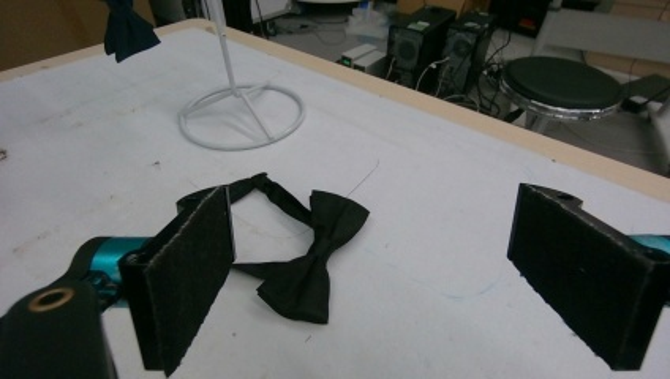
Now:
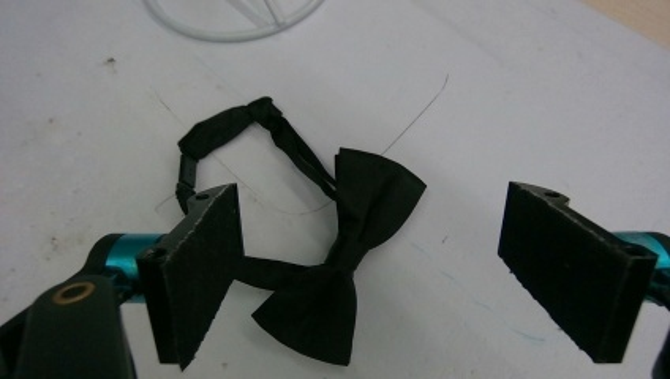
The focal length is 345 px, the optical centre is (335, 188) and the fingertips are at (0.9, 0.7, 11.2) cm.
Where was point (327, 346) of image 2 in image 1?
[310, 307]
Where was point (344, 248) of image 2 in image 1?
[319, 243]
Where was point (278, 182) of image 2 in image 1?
[272, 221]
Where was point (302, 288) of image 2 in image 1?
[289, 269]
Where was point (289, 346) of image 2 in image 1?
[283, 314]
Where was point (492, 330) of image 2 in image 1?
[426, 295]
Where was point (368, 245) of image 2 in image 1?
[335, 242]
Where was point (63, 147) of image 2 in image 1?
[119, 211]
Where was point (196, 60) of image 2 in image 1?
[215, 160]
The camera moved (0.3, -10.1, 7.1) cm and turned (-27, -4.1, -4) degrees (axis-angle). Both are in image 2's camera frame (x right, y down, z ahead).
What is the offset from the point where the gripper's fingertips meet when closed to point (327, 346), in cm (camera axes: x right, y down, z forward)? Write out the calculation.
In image 1: (310, 307)
Lens distortion: small
Corrected for the turn = (310, 307) rotated by (27, 4.1, 4) degrees = (333, 139)
Parallax in y = 139 - 346 = -207 px
Pixels from centre = 139 - 188 = -49 px
Depth = (focal length · move down - pixels from centre · move ahead) / parallax = (345 · (-10.1) - (-49) · 7.1) / (-207) = (-3484.5 - (-347.9)) / (-207) = -3136.6 / (-207) = 15.2 cm
Right of the camera = (x - centre x) · depth / focal length = (327 - 335) · 15.2 / 345 = -0.4 cm
Down from the camera = (y - centre y) · depth / focal length = (346 - 188) · 15.2 / 345 = 7.0 cm
From the fingertips = (right, down, depth) - fingertips = (-0.4, 7.0, 15.2) - (0.9, 0.7, 11.2) = (-1.3, 6.3, 4.0) cm
Between the fingers? no
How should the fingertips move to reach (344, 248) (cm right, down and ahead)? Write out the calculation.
In image 1: (319, 243)
Lens distortion: small
Corrected for the turn = (319, 243) rotated by (27, 4.1, 4) degrees = (346, 76)
Parallax in y = 76 - 248 = -172 px
Pixels from centre = 76 - 188 = -112 px
Depth = (focal length · move down - pixels from centre · move ahead) / parallax = (345 · (-10.1) - (-112) · 7.1) / (-172) = (-3484.5 - (-795.2)) / (-172) = -2689.3 / (-172) = 15.6 cm
Right of the camera = (x - centre x) · depth / focal length = (344 - 335) · 15.6 / 345 = 0.4 cm
Down from the camera = (y - centre y) · depth / focal length = (248 - 188) · 15.6 / 345 = 2.7 cm
From the fingertips = (right, down, depth) - fingertips = (0.4, 2.7, 15.6) - (0.9, 0.7, 11.2) = (-0.5, 2.0, 4.4) cm
Between the fingers? no
